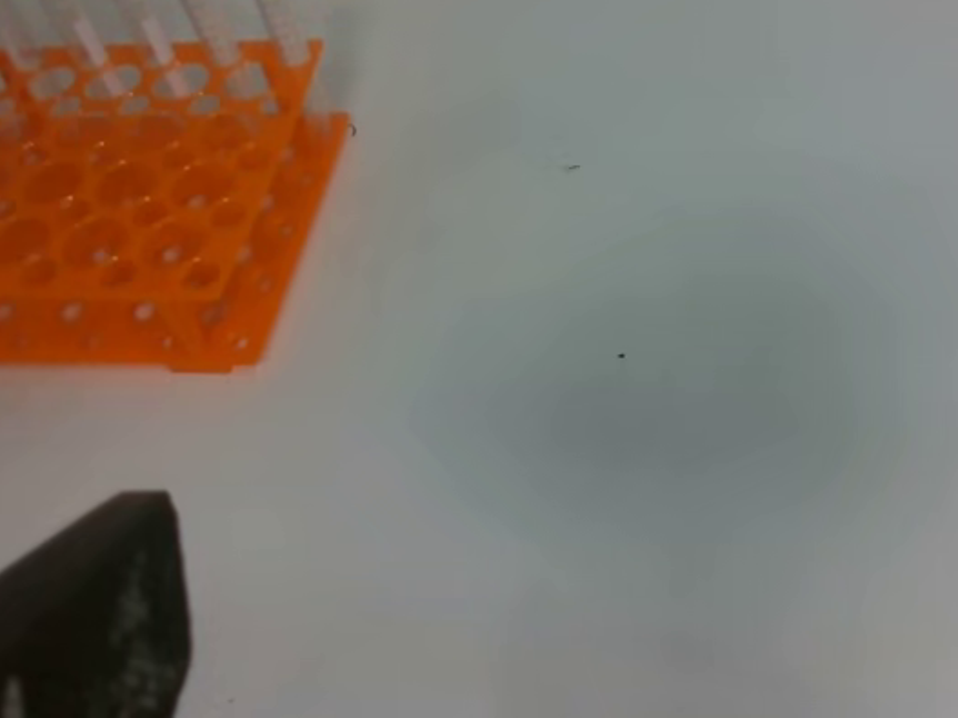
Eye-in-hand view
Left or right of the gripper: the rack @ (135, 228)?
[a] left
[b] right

a

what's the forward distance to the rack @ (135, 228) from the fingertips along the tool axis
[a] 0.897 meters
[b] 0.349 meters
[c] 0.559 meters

b

